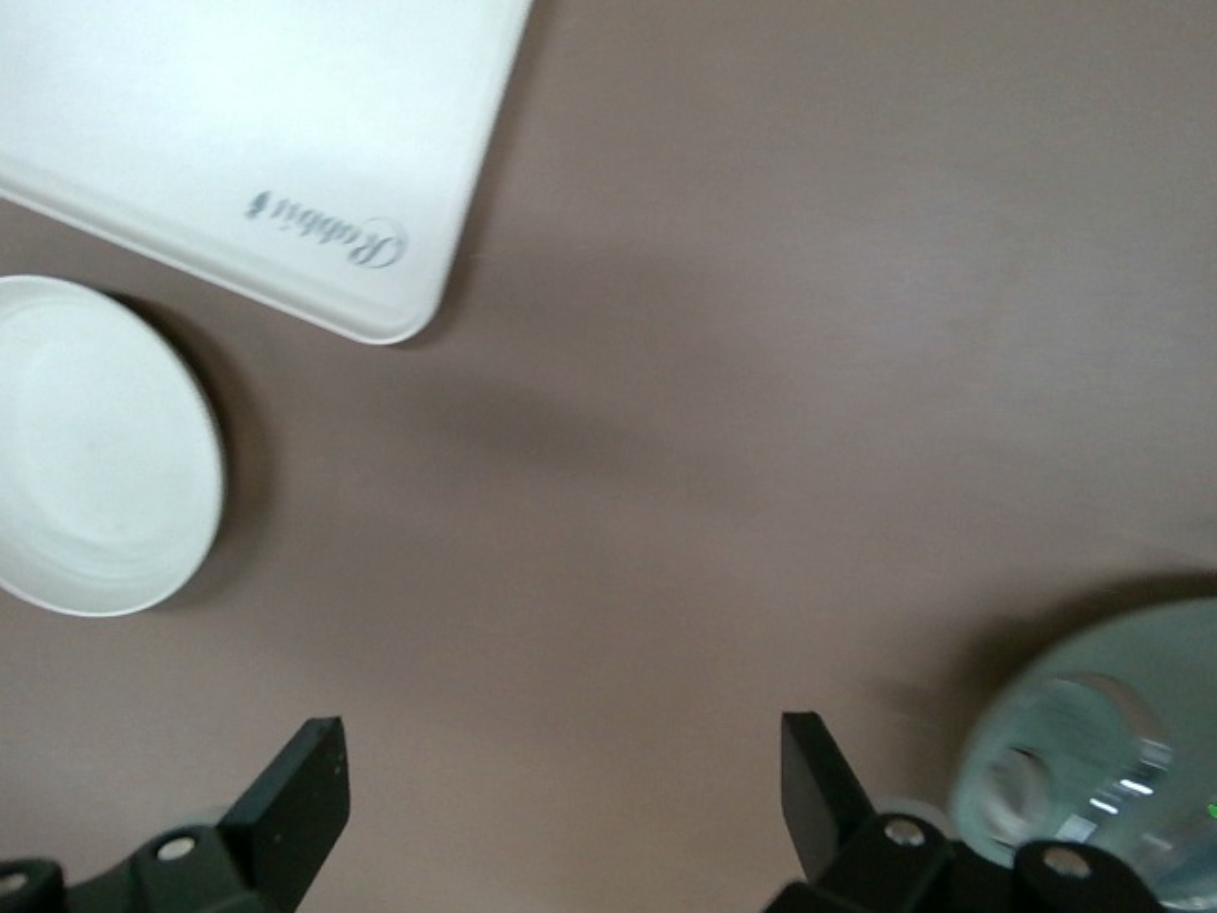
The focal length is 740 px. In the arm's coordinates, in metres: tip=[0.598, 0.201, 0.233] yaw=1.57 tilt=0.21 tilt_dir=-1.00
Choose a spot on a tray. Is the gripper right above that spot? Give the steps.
Tray: pixel (248, 135)
Where the gripper would land: (664, 473)
Gap right in the picture: about -0.216 m
Gap up in the picture: about 0.176 m
Picture right, in the arm's axes = (cos(yaw), sin(yaw)) = (cos(1.57), sin(1.57)) = (0.001, 1.000)
Picture up, in the arm's axes = (-sin(yaw), cos(yaw)) = (-1.000, 0.001)
Move = gap right * picture right + gap up * picture up = -0.216 * (0.001, 1.000) + 0.176 * (-1.000, 0.001) = (-0.176, -0.216) m
Target = tip + move = (0.598, 0.201) + (-0.176, -0.216) = (0.422, -0.015) m
Length of the move = sqrt((-0.176)^2 + (-0.216)^2) = 0.279 m
Lined up (within 0.02 m)? 0.279 >= 0.02, so no
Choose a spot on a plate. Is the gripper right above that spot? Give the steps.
Plate: pixel (94, 447)
Where the gripper would land: (664, 473)
Gap right in the picture: about -0.340 m
Gap up in the picture: about 0.009 m
Picture right, in the arm's axes = (cos(yaw), sin(yaw)) = (cos(1.57), sin(1.57)) = (0.001, 1.000)
Picture up, in the arm's axes = (-sin(yaw), cos(yaw)) = (-1.000, 0.001)
Move = gap right * picture right + gap up * picture up = -0.340 * (0.001, 1.000) + 0.009 * (-1.000, 0.001) = (-0.009, -0.340) m
Target = tip + move = (0.598, 0.201) + (-0.009, -0.340) = (0.589, -0.139) m
Length of the move = sqrt((-0.009)^2 + (-0.340)^2) = 0.340 m
Lined up (within 0.02 m)? 0.340 >= 0.02, so no
